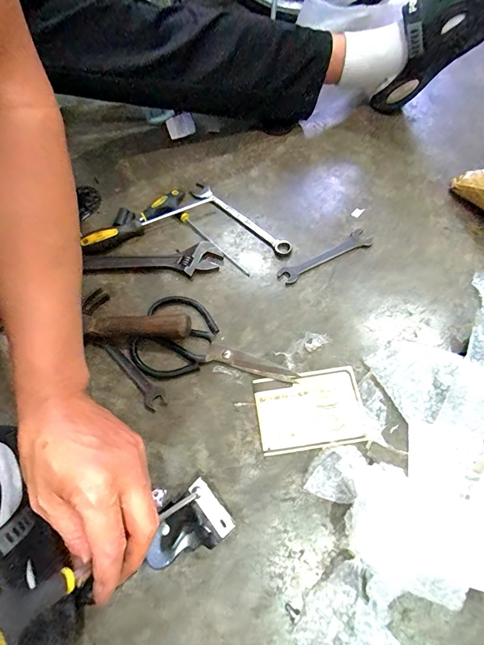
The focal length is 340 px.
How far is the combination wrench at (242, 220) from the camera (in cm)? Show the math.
Edge pixels: (195, 188), (290, 254)
Physical size across the line of sight ≈ 18.8 cm
Apparent size = √((290 - 195)² + (254 - 188)²) = 116 px
Depth = focal length × physical size / apparent size = 340 × 18.8 / 116 = 55.1 cm
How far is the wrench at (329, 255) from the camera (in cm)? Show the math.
Edge pixels: (278, 279), (367, 236)
Physical size across the line of sight ≈ 14.9 cm
Apparent size = √((367 - 278)² + (279 - 236)²) = 99 px
Depth = focal length × physical size / apparent size = 340 × 14.9 / 99 = 51.2 cm
